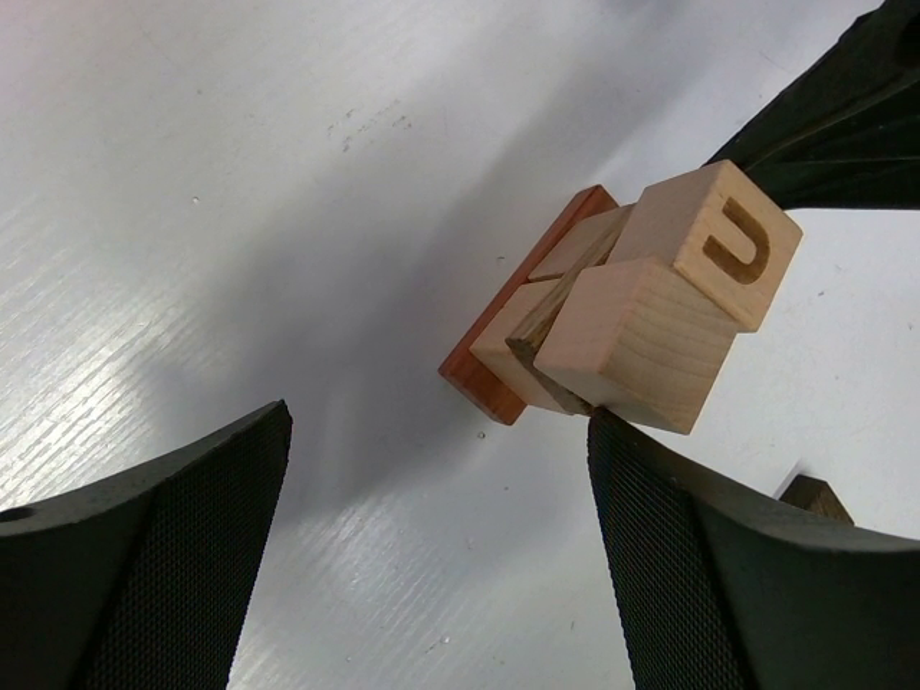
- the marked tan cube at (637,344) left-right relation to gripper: right
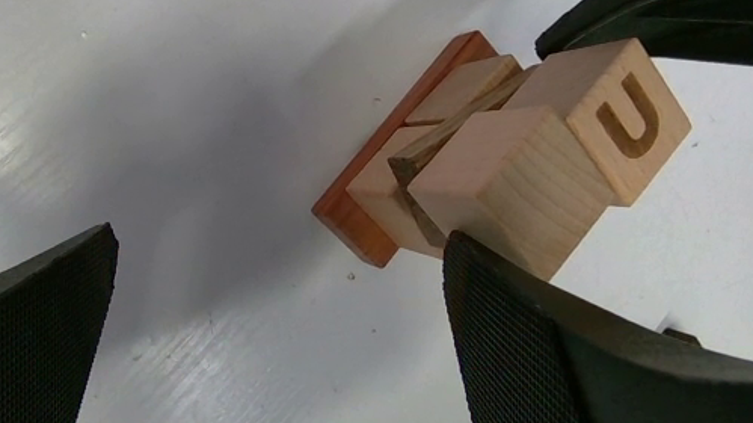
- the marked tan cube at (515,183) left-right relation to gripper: right
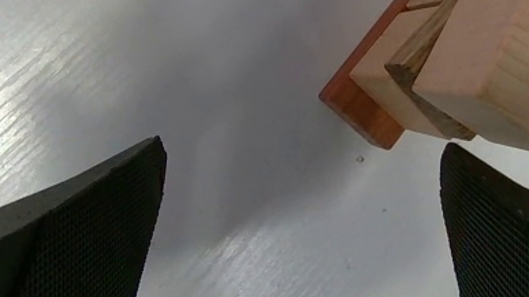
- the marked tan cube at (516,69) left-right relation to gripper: right
